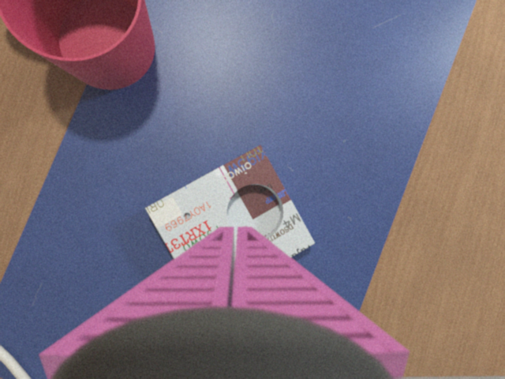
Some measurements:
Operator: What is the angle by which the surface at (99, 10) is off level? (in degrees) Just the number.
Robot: 0
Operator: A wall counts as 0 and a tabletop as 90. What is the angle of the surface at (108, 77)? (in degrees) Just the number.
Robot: 4
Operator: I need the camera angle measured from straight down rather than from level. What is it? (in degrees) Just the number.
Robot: 6
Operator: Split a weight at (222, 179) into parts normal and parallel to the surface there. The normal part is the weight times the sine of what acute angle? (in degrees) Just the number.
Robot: 90
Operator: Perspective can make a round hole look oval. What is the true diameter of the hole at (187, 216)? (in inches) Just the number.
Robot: 0.2
